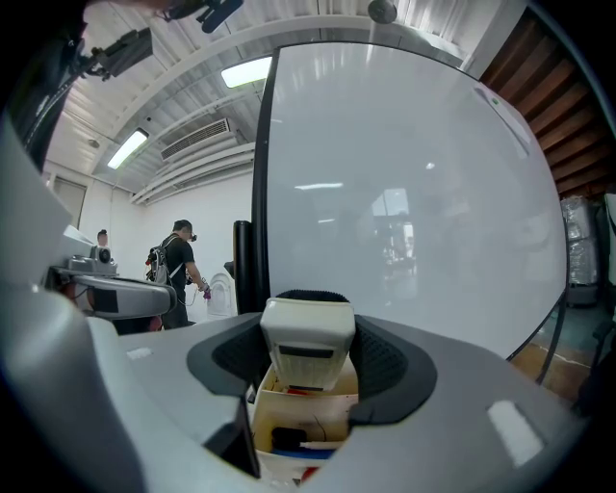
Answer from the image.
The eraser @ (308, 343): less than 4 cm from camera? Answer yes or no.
No
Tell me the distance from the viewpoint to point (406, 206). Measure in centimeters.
Roughly 15.3 cm
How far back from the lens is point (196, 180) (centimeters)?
Roughly 215.2 cm
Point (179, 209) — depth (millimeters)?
Roughly 2218 mm
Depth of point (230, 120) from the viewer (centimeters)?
Roughly 133.5 cm
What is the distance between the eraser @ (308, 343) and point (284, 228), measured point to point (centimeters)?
Roughly 11.9 cm
